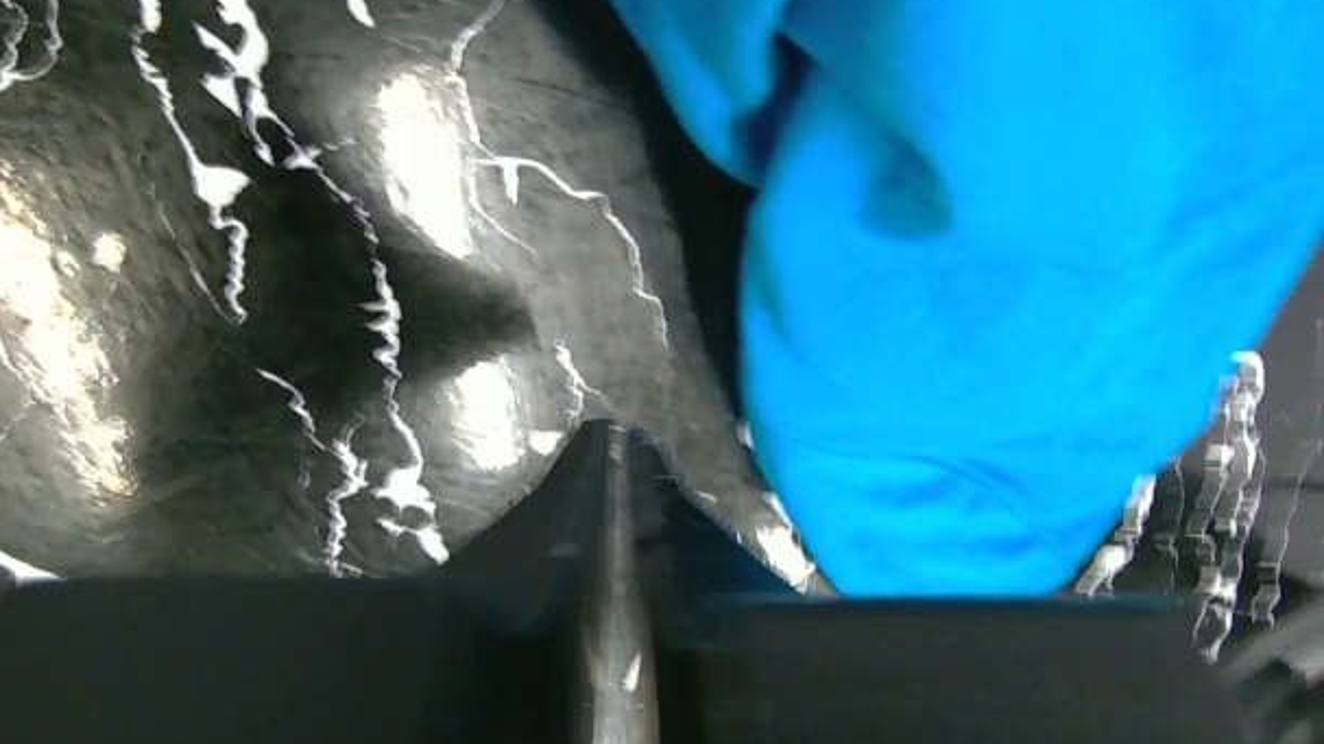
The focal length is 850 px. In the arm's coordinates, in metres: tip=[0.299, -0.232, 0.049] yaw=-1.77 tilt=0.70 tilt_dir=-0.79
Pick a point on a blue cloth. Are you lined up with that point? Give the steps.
Blue cloth: at (1002, 51)
Where the gripper would land if lowered vertically: (544, 383)
Offset right in the picture ≈ 0.039 m
Offset up in the picture ≈ 0.067 m
Picture right, in the arm's axes = (cos(yaw), sin(yaw)) = (cos(-1.77), sin(-1.77)) = (-0.198, -0.980)
Picture up, in the arm's axes = (-sin(yaw), cos(yaw)) = (0.980, -0.198)
Move = offset right × picture right + offset up × picture up = 0.039 × (-0.198, -0.980) + 0.067 × (0.980, -0.198) = (0.058, -0.051) m
Goal = tip + move = (0.299, -0.232) + (0.058, -0.051) = (0.357, -0.283) m
Distance to move = √(0.058² + (-0.051)²) = 0.077 m
Lined up (within 0.02 m)? 0.077 ≥ 0.02, so no
